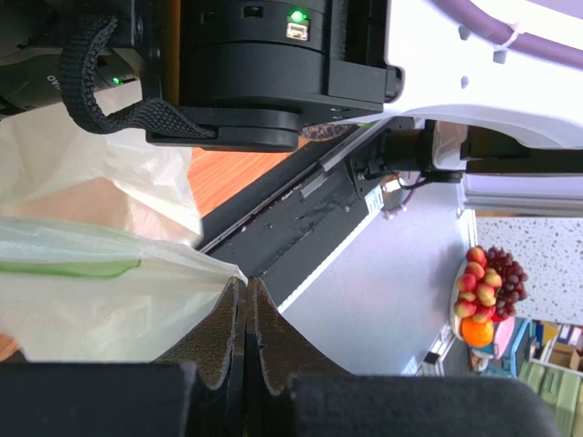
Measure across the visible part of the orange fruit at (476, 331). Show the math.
Real size ≈ 7.6 cm
Opposite edges: (460, 330), (493, 334)
Size in pixels = √((493 − 460)² + (334 − 330)²) = 33 px
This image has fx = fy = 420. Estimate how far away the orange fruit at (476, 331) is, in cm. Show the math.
Depth = focal length × real size / size in pixels = 420 × 7.6 / 33 = 96.7 cm
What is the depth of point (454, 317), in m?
0.93
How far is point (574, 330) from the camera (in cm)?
409.9
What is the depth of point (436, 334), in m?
0.89
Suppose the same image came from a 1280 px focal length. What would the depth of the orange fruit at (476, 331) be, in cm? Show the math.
Depth = focal length × real size / size in pixels = 1280 × 7.6 / 33 = 294.8 cm
